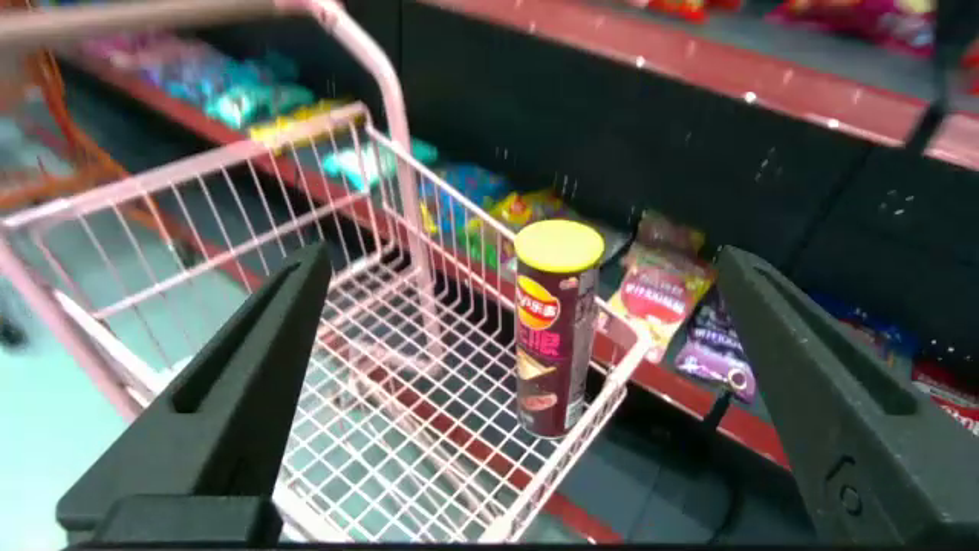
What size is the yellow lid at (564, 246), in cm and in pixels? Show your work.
Physical size ≈ 6.9 cm
Edges: (514, 246), (603, 246)
Size in pixels = 603 - 514 = 89 px
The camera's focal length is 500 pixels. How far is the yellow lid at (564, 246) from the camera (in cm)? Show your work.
Depth = focal length * physical size / size in pixels = 500 * 6.9 / 89 = 38.8 cm
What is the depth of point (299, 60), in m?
1.21
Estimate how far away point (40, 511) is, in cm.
94.8
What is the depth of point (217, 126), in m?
1.08
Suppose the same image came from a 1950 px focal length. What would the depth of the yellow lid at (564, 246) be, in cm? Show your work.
Depth = focal length * physical size / size in pixels = 1950 * 6.9 / 89 = 151.2 cm
